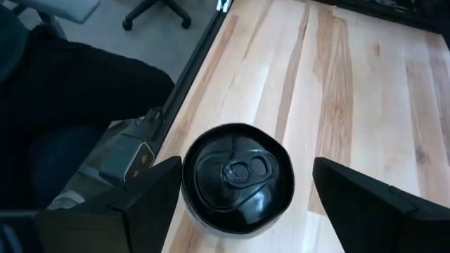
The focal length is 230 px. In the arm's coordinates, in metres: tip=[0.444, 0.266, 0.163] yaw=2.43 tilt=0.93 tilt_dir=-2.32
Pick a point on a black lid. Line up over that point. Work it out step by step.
Black lid: at (238, 178)
Spot straight below the gripper: (248, 168)
Gap right in the picture ~ -0.005 m
Gap up in the picture ~ -0.005 m
Picture right, in the arm's axes = (cos(yaw), sin(yaw)) = (cos(2.43), sin(2.43)) = (-0.757, 0.653)
Picture up, in the arm's axes = (-sin(yaw), cos(yaw)) = (-0.653, -0.757)
Move = gap right * picture right + gap up * picture up = -0.005 * (-0.757, 0.653) + (-0.005) * (-0.653, -0.757) = (0.007, 0.001) m
Goal = tip + move = (0.444, 0.266) + (0.007, 0.001) = (0.451, 0.267) m
Distance to move = sqrt(0.007**2 + 0.001**2) = 0.007 m
Lined up to begin with (within 0.02 m)? 0.007 < 0.02, so yes
